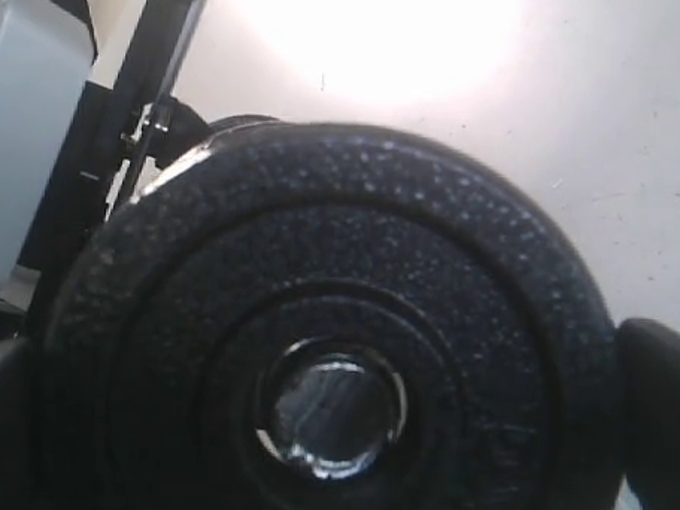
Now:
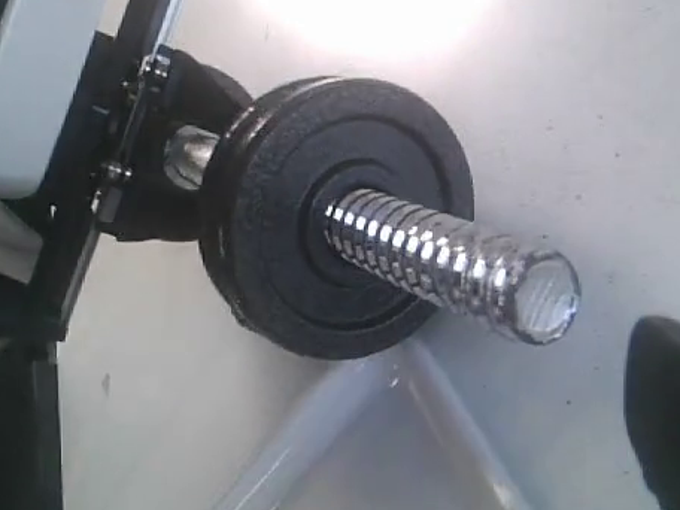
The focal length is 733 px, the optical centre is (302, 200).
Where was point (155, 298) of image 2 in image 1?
hidden
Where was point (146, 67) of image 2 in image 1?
moved
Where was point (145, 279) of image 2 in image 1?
hidden
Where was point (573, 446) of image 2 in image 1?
out of view
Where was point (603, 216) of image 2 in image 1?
out of view
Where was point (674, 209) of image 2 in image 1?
out of view
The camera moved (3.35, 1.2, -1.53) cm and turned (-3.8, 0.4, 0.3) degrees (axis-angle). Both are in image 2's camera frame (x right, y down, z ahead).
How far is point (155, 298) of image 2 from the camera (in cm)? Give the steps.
In image 1: hidden, so can't triangulate
Depth by eye ~ 41.9 cm
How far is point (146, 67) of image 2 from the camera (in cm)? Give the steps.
In image 1: it moved, so can't triangulate
Depth by eye ~ 22.6 cm
